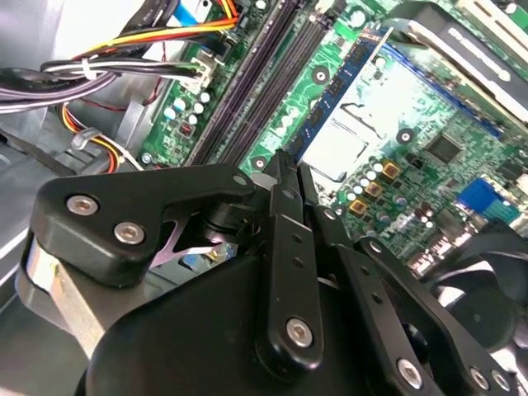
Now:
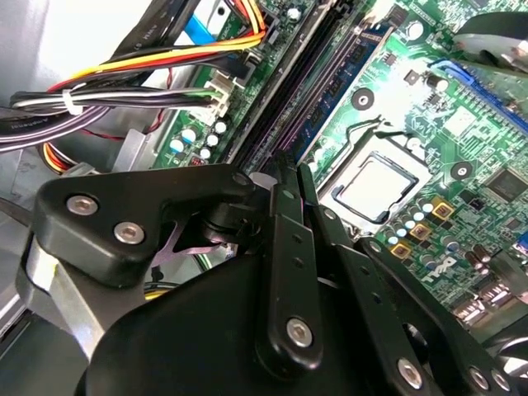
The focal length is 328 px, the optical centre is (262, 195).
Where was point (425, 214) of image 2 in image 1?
[377, 173]
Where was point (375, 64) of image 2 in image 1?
[329, 46]
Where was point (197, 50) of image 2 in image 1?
[185, 30]
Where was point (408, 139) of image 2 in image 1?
[359, 108]
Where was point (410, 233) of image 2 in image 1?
[365, 190]
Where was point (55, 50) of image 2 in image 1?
[70, 35]
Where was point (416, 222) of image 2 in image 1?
[369, 181]
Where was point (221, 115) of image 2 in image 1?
[205, 85]
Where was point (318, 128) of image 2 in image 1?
[285, 98]
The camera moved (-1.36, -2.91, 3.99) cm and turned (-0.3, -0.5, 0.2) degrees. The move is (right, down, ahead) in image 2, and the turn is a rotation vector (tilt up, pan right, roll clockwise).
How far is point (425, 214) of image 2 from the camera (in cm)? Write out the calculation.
In image 1: (377, 173)
Lens distortion: small
Corrected for the turn = (377, 173) rotated by (0.3, 0.5, -0.2) degrees = (380, 171)
Parallax in x = 380 - 425 = -45 px
Pixels from centre = 380 - 262 = 118 px
Depth = (focal length * move right - pixels from centre * move ahead) / parallax = (328 * (-1.36) - 118 * 3.99) / (-45) = (-446.08 - 470.82) / (-45) = -916.9 / (-45) = 20.4 cm
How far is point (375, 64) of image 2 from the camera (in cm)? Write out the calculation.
In image 1: (329, 46)
Lens distortion: small
Corrected for the turn = (329, 46) rotated by (0.3, 0.5, -0.2) degrees = (332, 43)
Parallax in x = 332 - 375 = -43 px
Pixels from centre = 332 - 262 = 70 px
Depth = (focal length * move right - pixels from centre * move ahead) / parallax = (328 * (-1.36) - 70 * 3.99) / (-43) = (-446.08 - 279.3) / (-43) = -725.38 / (-43) = 16.9 cm
